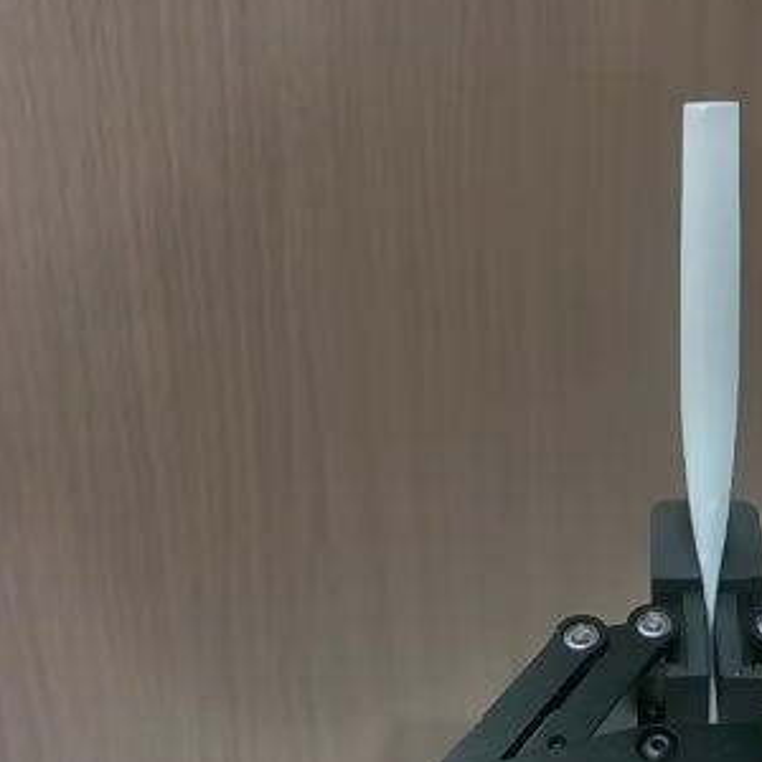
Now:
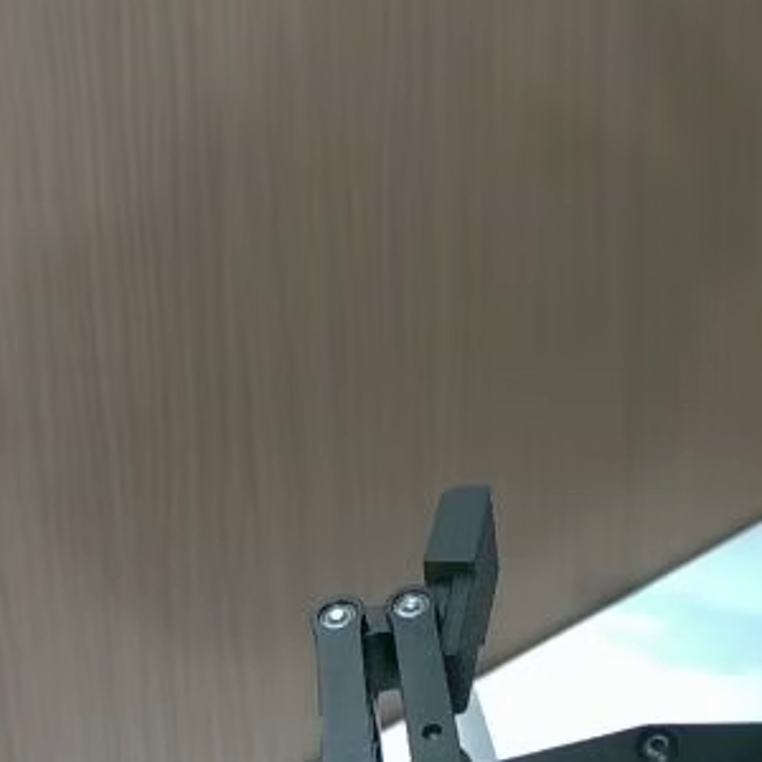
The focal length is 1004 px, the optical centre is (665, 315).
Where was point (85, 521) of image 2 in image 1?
[131, 578]
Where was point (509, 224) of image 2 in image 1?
[605, 214]
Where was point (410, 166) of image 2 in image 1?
[494, 149]
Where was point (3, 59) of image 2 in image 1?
[16, 28]
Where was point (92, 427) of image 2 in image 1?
[137, 467]
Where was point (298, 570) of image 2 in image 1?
[377, 618]
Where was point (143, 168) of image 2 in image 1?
[188, 158]
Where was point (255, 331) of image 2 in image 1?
[323, 347]
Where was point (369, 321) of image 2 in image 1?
[452, 330]
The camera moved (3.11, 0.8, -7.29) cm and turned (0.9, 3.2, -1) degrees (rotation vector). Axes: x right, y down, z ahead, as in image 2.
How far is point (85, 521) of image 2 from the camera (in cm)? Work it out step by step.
In image 1: (131, 578)
Lens distortion: too large to triangulate
Estimated depth ≈ 39.7 cm
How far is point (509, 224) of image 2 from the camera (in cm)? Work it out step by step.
In image 1: (605, 214)
Lens distortion: small
Without the rotation = (605, 214) rotated by (-0.9, -3.2, 1) degrees = (550, 228)
Parallax in x = 550 - 509 = 41 px
Pixels from centre = 550 - 665 = -115 px
Depth = (focal length × move right - pixels from centre × move ahead) / parallax = (1004 × 3.11 - (-115) × (-7.29)) / 41 = (3122.44 - 838.35) / 41 = 2284.09 / 41 = 55.7 cm
